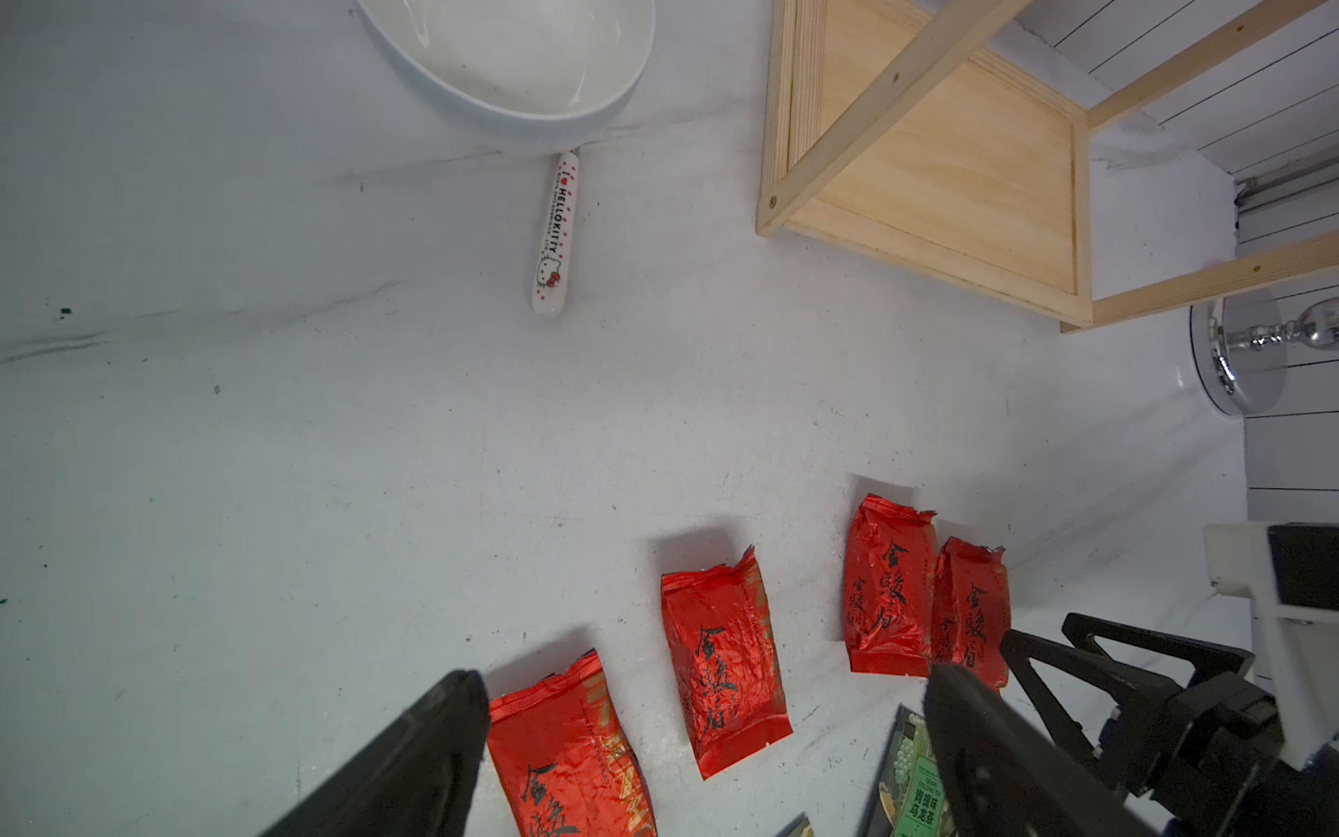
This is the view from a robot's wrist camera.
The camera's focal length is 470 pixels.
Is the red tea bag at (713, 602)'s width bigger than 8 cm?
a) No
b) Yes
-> a
